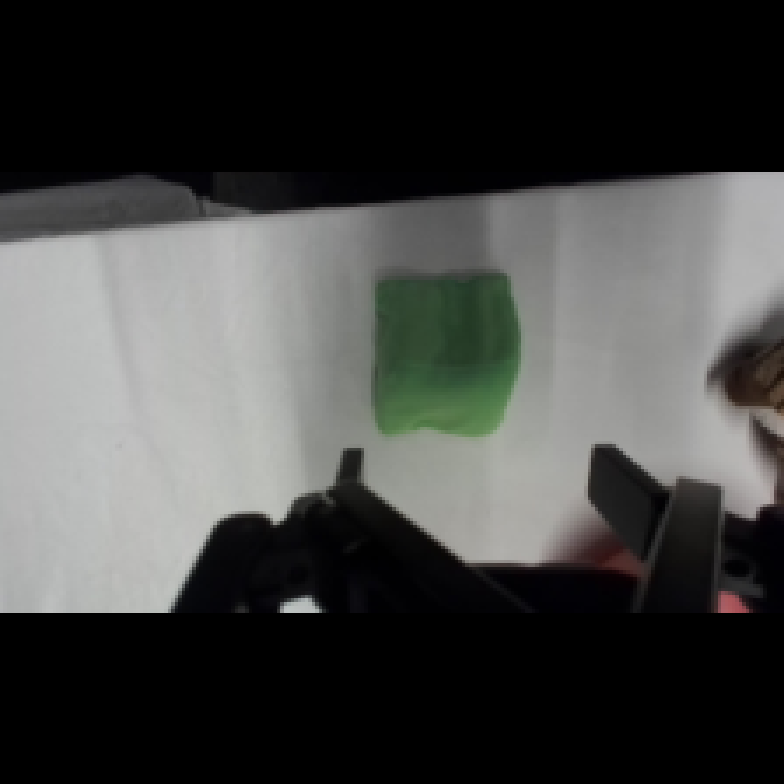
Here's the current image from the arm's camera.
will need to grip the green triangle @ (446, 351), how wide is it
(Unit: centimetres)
7.7 centimetres
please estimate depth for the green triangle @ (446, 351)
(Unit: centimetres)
22.6 centimetres
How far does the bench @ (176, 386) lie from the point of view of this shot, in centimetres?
27.2 centimetres
